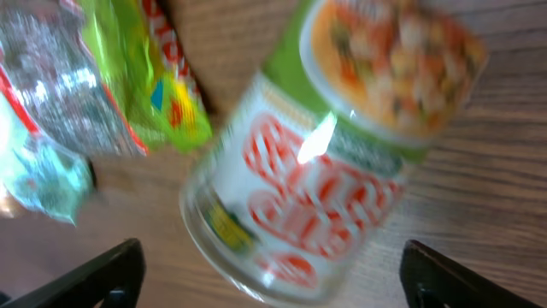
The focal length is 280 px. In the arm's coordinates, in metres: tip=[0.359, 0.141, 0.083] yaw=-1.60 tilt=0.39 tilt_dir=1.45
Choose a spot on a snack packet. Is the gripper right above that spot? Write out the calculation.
Snack packet: pixel (113, 56)
Spot straight below the gripper: (327, 157)
Gap right in the image ≈ -0.116 m
Gap up in the image ≈ 0.060 m
Image right, in the arm's axes = (cos(yaw), sin(yaw)) = (cos(-1.60), sin(-1.60)) = (-0.029, -1.000)
Image up, in the arm's axes = (-sin(yaw), cos(yaw)) = (1.000, -0.029)
Move = gap right × image right + gap up × image up = -0.116 × (-0.029, -1.000) + 0.060 × (1.000, -0.029) = (0.063, 0.114) m
Goal = tip + move = (0.359, 0.141) + (0.063, 0.114) = (0.422, 0.255) m
Distance to move = √(0.063² + 0.114²) = 0.130 m
Lined up (within 0.02 m)? 0.130 ≥ 0.02, so no
